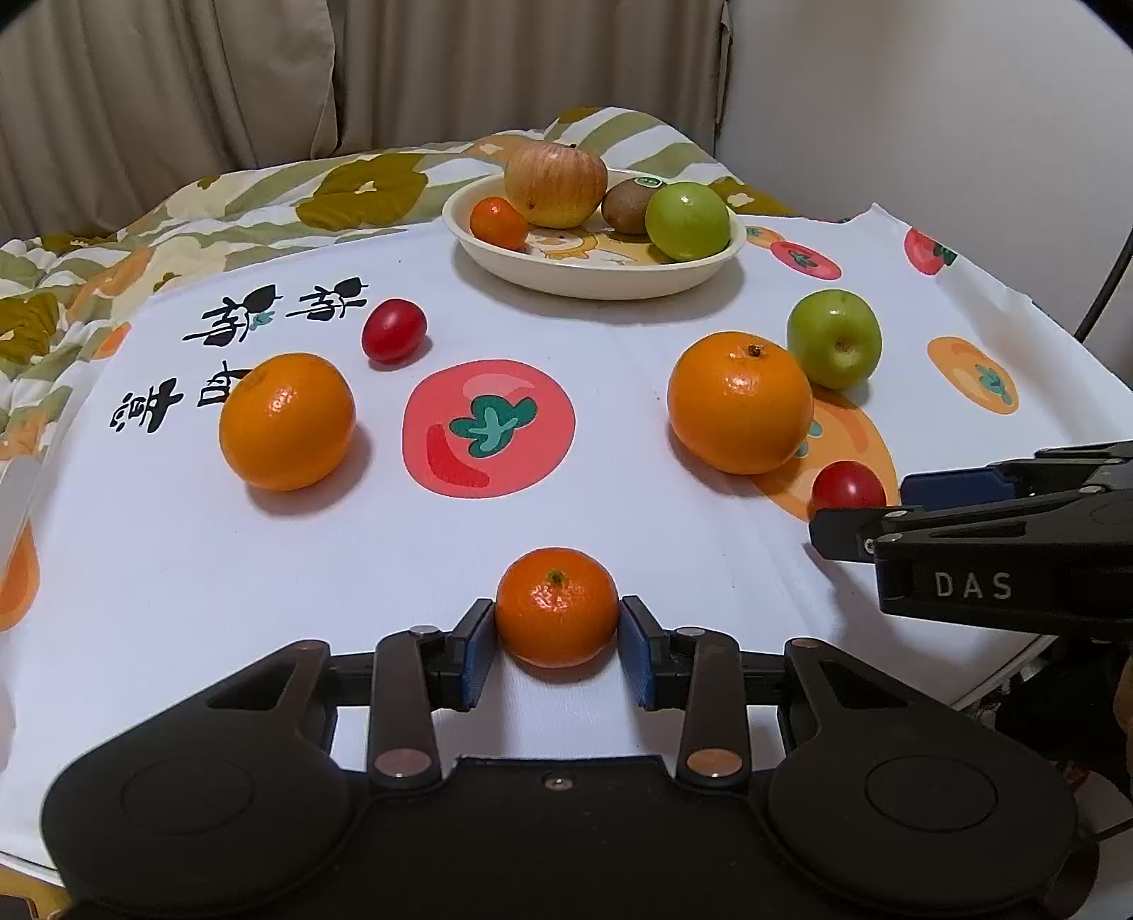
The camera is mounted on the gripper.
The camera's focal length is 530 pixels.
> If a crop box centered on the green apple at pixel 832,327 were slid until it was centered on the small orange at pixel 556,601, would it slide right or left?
left
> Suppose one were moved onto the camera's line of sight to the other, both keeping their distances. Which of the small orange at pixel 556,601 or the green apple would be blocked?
the green apple
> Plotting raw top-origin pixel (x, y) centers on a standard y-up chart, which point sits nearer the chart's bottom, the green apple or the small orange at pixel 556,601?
the green apple
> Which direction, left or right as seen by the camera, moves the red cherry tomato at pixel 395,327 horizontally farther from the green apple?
left
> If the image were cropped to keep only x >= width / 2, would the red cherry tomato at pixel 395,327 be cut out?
yes
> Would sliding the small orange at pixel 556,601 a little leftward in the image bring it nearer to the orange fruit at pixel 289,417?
yes
